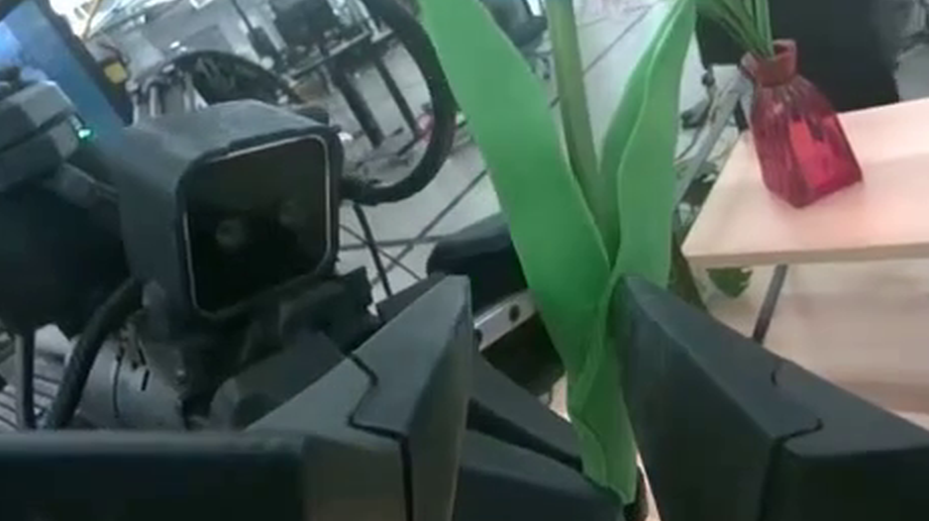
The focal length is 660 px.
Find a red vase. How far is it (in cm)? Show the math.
Pixel: (808, 162)
Endpoints: (759, 60), (822, 196)
Apparent size = sqrt((822 - 759)^2 + (196 - 60)^2) = 150 px
Actual size: about 10.7 cm
Distance = focal length * actual size / apparent size = 660 * 10.7 / 150 = 47.1 cm
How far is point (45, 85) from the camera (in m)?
0.200
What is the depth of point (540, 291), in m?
0.107
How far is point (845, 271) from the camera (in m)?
0.606
